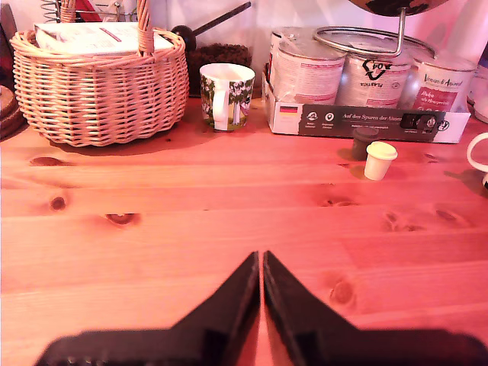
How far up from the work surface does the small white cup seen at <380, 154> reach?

It's 4.3 cm tall.

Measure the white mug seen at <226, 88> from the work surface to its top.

I'd say 7.8 cm.

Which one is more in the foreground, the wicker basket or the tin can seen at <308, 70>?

The wicker basket, it seems.

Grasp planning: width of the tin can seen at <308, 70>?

Looks like 9.5 cm.

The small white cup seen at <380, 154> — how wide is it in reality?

I'd put it at 3.0 cm.

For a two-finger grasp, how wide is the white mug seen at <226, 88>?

My estimate is 7.4 cm.

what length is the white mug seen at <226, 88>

I make the white mug seen at <226, 88> about 10.8 cm.

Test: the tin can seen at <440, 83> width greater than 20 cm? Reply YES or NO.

NO

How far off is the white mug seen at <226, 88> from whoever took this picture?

48.4 cm from the camera.

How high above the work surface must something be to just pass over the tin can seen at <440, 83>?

It reaches 11.8 cm.

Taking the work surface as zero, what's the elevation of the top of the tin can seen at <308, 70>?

It reaches 12.0 cm.

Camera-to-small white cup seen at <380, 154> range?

42.6 cm.

